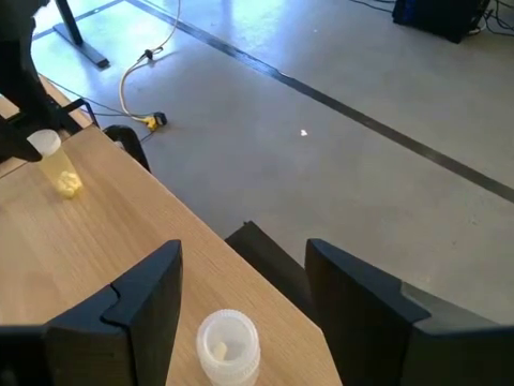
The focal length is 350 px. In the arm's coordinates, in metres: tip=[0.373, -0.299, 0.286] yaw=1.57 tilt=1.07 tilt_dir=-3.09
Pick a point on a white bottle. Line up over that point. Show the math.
White bottle: at (226, 345)
Spot straight below the gripper: (252, 340)
Error right in the image ~ -0.014 m
Error up in the image ~ -0.001 m
Image right, in the arm's axes = (cos(yaw), sin(yaw)) = (cos(1.57), sin(1.57)) = (0.001, 1.000)
Image up, in the arm's axes = (-sin(yaw), cos(yaw)) = (-1.000, 0.001)
Move = error right * image right + error up * image up = -0.014 * (0.001, 1.000) + (-0.001) * (-1.000, 0.001) = (0.001, -0.014) m
Goal = tip + move = (0.373, -0.299) + (0.001, -0.014) = (0.374, -0.313) m
Distance to move = sqrt(0.001**2 + (-0.014)**2) = 0.014 m
Lined up to begin with (within 0.02 m)? 0.014 < 0.02, so yes
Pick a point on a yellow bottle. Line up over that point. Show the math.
Yellow bottle: at (60, 162)
Spot straight below the gripper: (252, 340)
Error right in the image ~ -0.151 m
Error up in the image ~ 0.150 m
Image right, in the arm's axes = (cos(yaw), sin(yaw)) = (cos(1.57), sin(1.57)) = (0.001, 1.000)
Image up, in the arm's axes = (-sin(yaw), cos(yaw)) = (-1.000, 0.001)
Move = error right * image right + error up * image up = -0.151 * (0.001, 1.000) + 0.150 * (-1.000, 0.001) = (-0.150, -0.151) m
Goal = tip + move = (0.373, -0.299) + (-0.150, -0.151) = (0.223, -0.450) m
Distance to move = sqrt((-0.150)**2 + (-0.151)**2) = 0.213 m
Lined up to begin with (within 0.02 m)? 0.213 >= 0.02, so no
